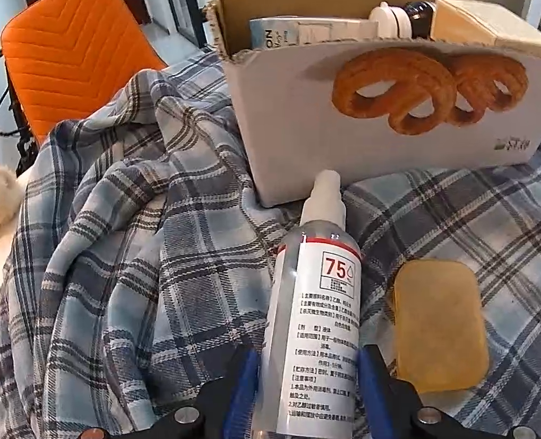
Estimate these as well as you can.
please estimate depth for pixel (481, 159)
(Unit: mm) Use a full sentence.
Answer: Pixel (481, 159) lies at roughly 181 millimeters from the camera.
How far is pixel (140, 62) from me, looking through this camera in mm? Use a full sentence.
Answer: Pixel (140, 62) has a depth from the camera of 833 millimeters.
How far does the camera sit from pixel (126, 219) in mm? Use a full sentence.
Answer: Measured from the camera, pixel (126, 219) is 199 millimeters away.
50 millimeters — is pixel (177, 432) closer than that to the camera? Return a boolean.
Answer: false
